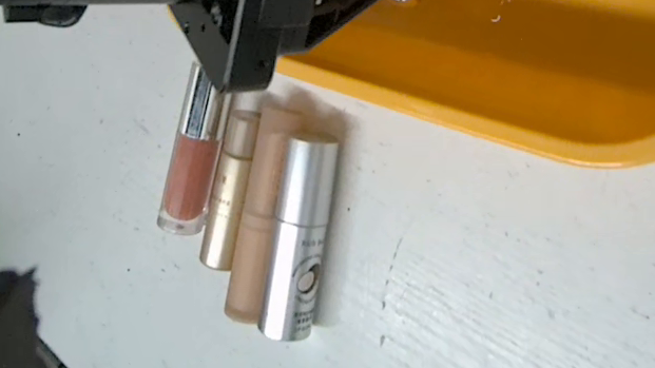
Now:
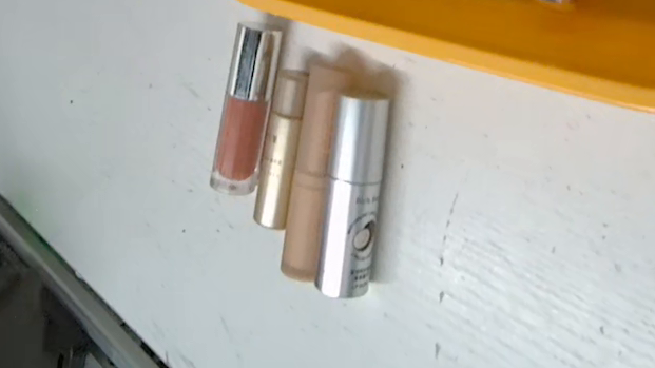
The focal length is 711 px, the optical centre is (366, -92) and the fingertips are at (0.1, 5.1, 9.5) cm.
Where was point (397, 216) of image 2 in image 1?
[342, 259]
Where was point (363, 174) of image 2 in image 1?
[310, 217]
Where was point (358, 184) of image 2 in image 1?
[304, 226]
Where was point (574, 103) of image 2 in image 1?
[512, 154]
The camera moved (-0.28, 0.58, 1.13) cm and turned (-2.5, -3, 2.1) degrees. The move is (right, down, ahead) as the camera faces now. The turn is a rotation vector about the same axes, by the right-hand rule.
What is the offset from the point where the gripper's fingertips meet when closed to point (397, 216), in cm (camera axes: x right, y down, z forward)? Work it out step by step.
Match in image 1: (342, 259)
Lens distortion: small
Without the rotation = (342, 259) rotated by (2.5, 3, -2.1) degrees = (391, 221)
Disparity in x = 391 - 397 = -6 px, too small to triangulate
Estimated depth ≈ 29.5 cm
Right of the camera ≈ 1.3 cm
Down from the camera ≈ 11.9 cm
Offset = (right, down, depth) - fingertips = (1.3, 11.9, 29.5) - (0.1, 5.1, 9.5) = (1.2, 6.8, 20.0) cm
Would closing now pinch that exact spot? no
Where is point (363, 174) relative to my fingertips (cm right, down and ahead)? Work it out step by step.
Match in image 1: (310, 217)
Lens distortion: small
Without the rotation = (310, 217) rotated by (2.5, 3, -2.1) degrees = (359, 181)
Disparity in y = 181 - 174 = 7 px, too small to triangulate
Estimated depth ≈ 28.8 cm
Right of the camera ≈ -0.1 cm
Down from the camera ≈ 10.1 cm
Offset = (right, down, depth) - fingertips = (-0.1, 10.1, 28.8) - (0.1, 5.1, 9.5) = (-0.2, 5.0, 19.3) cm
Would closing now pinch that exact spot? no
